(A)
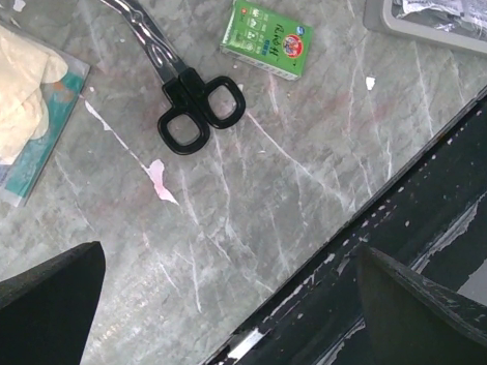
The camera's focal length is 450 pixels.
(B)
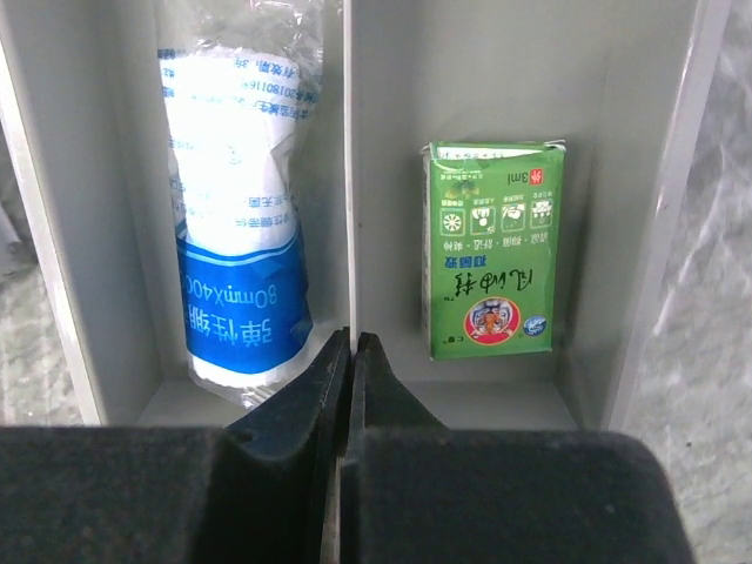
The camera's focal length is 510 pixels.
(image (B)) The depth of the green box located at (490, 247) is 13.8 centimetres.
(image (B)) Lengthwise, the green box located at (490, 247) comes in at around 5.9 centimetres.
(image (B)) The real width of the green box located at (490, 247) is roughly 3.6 centimetres.
